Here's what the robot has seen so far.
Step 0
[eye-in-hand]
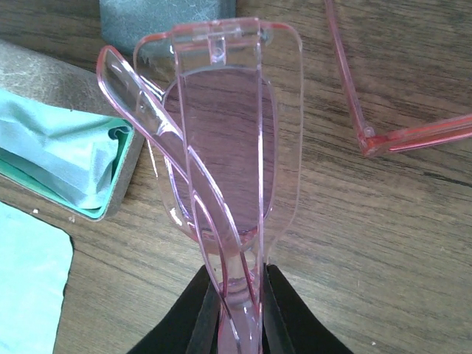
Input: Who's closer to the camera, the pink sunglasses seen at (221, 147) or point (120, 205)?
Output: pink sunglasses seen at (221, 147)
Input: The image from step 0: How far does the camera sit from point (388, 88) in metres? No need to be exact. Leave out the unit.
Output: 0.15
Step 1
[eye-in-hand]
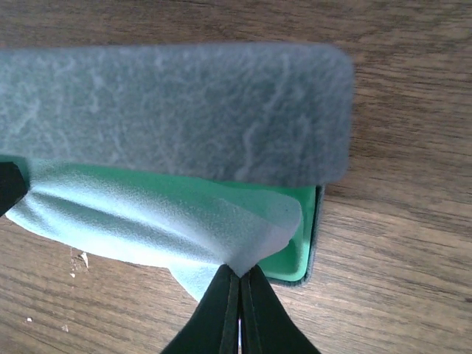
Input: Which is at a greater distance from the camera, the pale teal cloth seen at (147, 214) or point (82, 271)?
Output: point (82, 271)
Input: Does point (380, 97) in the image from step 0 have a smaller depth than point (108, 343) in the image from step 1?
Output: Yes.
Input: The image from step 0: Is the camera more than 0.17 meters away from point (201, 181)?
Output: No.
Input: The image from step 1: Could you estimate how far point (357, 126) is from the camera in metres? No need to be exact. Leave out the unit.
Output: 0.11
